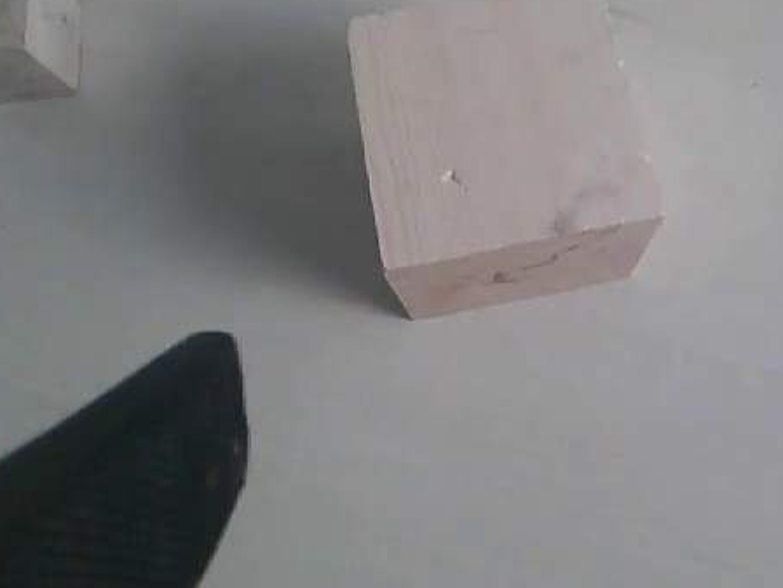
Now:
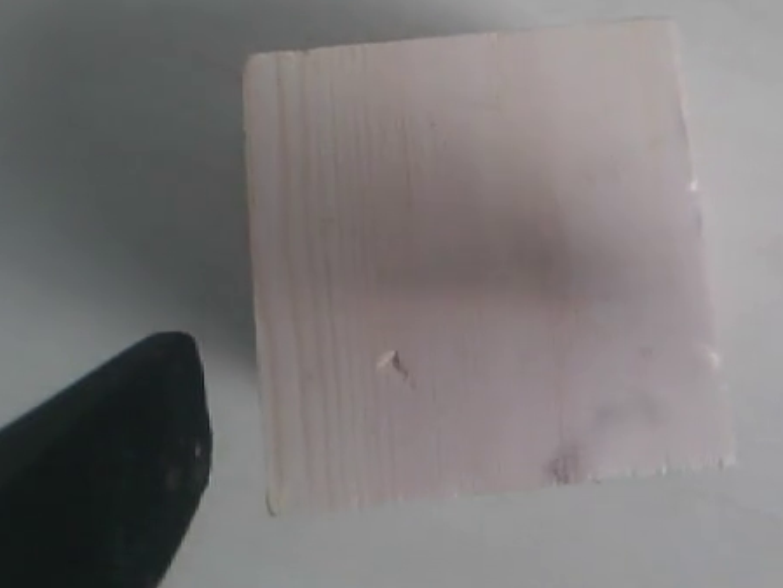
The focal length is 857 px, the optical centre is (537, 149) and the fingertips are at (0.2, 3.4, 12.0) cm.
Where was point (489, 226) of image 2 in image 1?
[501, 93]
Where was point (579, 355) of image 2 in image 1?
[563, 161]
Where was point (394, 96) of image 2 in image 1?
[436, 30]
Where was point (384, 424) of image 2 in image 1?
[449, 211]
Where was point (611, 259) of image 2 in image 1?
[576, 106]
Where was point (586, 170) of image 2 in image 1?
[555, 59]
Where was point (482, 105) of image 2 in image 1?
[487, 29]
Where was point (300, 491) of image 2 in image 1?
[402, 249]
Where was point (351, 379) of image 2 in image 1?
[426, 188]
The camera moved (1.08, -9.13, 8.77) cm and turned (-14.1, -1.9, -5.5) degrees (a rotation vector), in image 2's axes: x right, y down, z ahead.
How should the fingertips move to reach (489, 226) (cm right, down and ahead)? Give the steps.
In image 1: (501, 93)
Lens distortion: small
Without the rotation = (501, 93) rotated by (14.1, 1.9, 5.5) degrees = (545, -128)
Shift in y = -128 - 226 = -354 px
Pixels from centre = -128 - 149 = -277 px
Depth = (focal length * move down - pixels from centre * move ahead) / shift = (857 * (-9.13) - (-277) * 8.77) / (-354) = (-7824.41 - (-2429.29)) / (-354) = -5395.12 / (-354) = 15.2 cm
Right of the camera = (x - centre x) * depth / focal length = (489 - 537) * 15.2 / 857 = -0.9 cm
Down from the camera = (y - centre y) * depth / focal length = (226 - 149) * 15.2 / 857 = 1.4 cm
Offset = (right, down, depth) - fingertips = (-0.9, 1.4, 15.2) - (0.2, 3.4, 12.0) = (-1.1, -2.0, 3.2) cm
Is that point where the fingertips would close? no
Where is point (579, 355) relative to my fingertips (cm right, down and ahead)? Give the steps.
In image 1: (563, 161)
Lens distortion: small
Without the rotation = (563, 161) rotated by (14.1, 1.9, 5.5) degrees = (602, -49)
Shift in y = -49 - 355 = -404 px
Pixels from centre = -49 - 149 = -198 px
Depth = (focal length * move down - pixels from centre * move ahead) / shift = (857 * (-9.13) - (-198) * 8.77) / (-404) = (-7824.41 - (-1736.46)) / (-404) = -6087.95 / (-404) = 15.1 cm
Right of the camera = (x - centre x) * depth / focal length = (579 - 537) * 15.1 / 857 = 0.7 cm
Down from the camera = (y - centre y) * depth / focal length = (355 - 149) * 15.1 / 857 = 3.6 cm
Offset = (right, down, depth) - fingertips = (0.7, 3.6, 15.1) - (0.2, 3.4, 12.0) = (0.5, 0.2, 3.1) cm
Is that point where the fingertips would close? no
